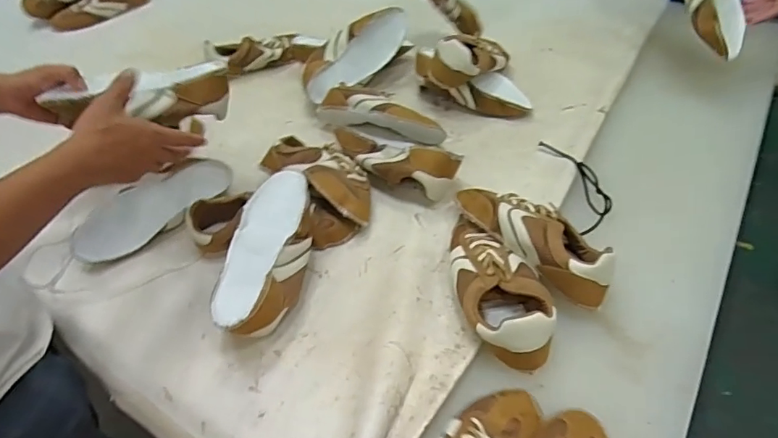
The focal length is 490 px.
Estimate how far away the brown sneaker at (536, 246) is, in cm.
65.7
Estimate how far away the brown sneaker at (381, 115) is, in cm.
88.3
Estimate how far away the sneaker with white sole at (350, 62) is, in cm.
96.3
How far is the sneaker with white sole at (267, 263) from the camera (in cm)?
67.2
